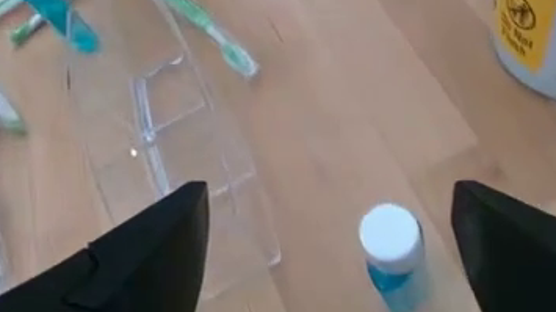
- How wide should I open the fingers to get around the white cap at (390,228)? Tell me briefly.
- Around 2.2cm across.
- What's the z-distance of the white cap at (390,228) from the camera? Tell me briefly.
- Somewhere near 19.3cm.
